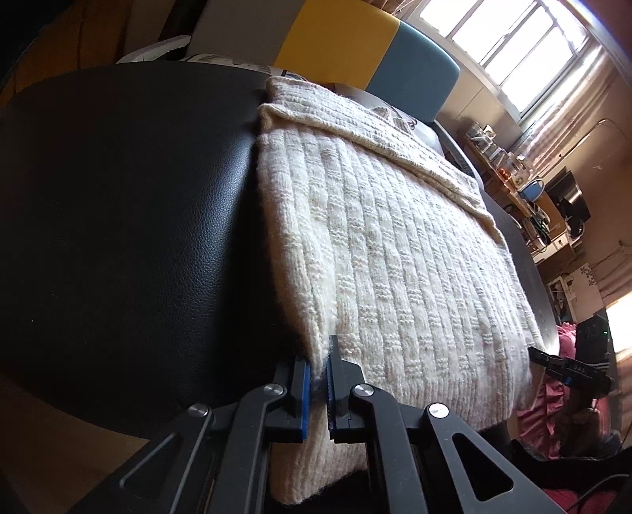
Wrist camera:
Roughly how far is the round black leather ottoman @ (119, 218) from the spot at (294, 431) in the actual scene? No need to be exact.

166 millimeters.

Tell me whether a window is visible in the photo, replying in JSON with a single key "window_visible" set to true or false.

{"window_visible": true}

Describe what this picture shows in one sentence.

A black gripper is at the edge of a cream knitted item draped over a dark leather-like surface, with a bright window and a cluttered room in the background.

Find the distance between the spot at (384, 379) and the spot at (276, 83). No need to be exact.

361 millimeters.

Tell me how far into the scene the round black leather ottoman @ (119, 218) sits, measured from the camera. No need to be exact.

122 millimeters.

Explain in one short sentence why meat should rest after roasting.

Resting helps the meat hold on to more of its juices when it is cut.

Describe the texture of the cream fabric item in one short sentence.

It has a ribbed, knitted texture.

